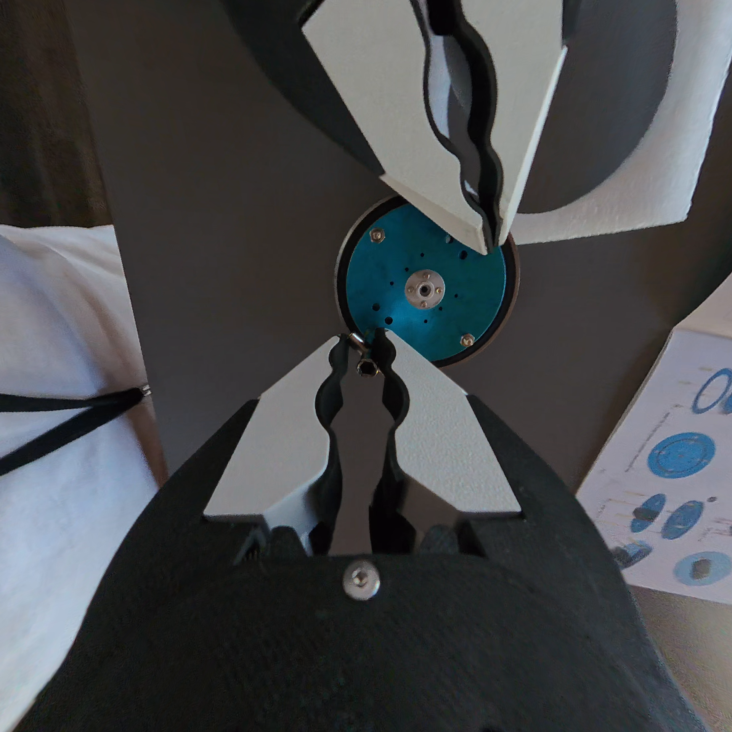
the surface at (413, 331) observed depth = 6.6 inches
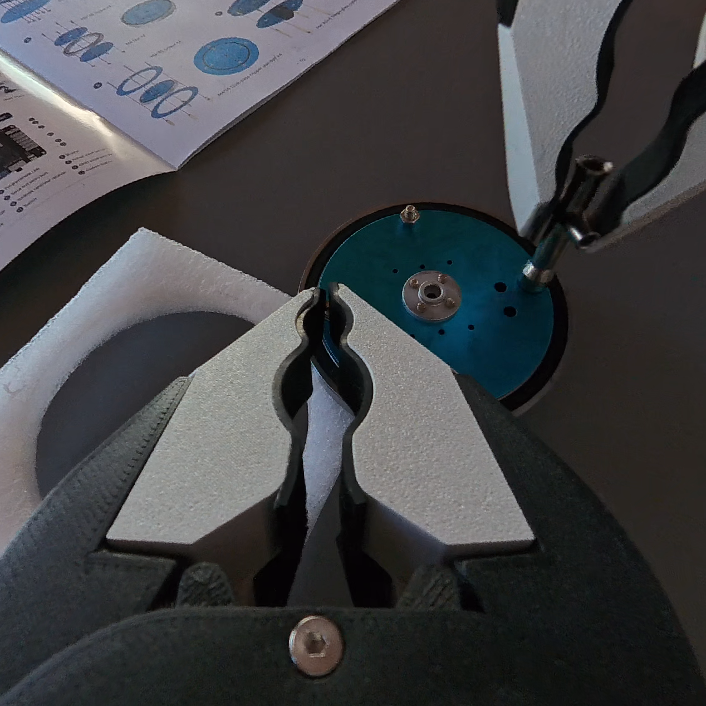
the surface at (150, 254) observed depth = 6.6 inches
